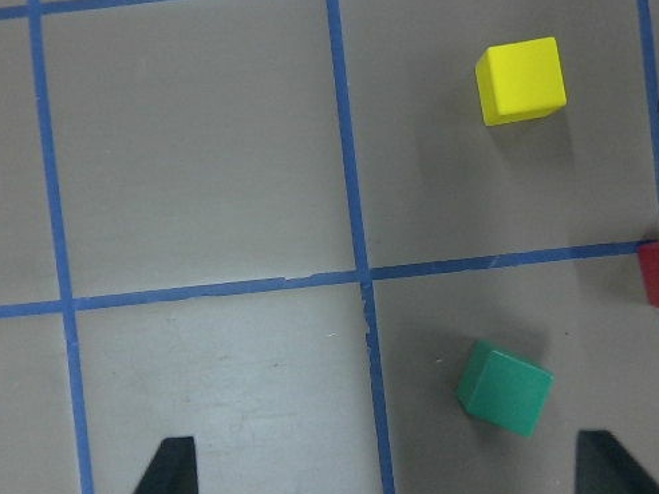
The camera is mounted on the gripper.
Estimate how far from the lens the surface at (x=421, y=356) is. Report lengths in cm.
around 49.5 cm
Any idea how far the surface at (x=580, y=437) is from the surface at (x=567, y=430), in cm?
around 38.7 cm
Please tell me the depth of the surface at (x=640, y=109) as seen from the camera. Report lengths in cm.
around 48.4 cm
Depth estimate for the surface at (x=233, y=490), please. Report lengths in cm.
around 50.3 cm
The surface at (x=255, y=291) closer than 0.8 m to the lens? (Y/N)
Y
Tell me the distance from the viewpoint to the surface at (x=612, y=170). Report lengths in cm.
around 48.7 cm
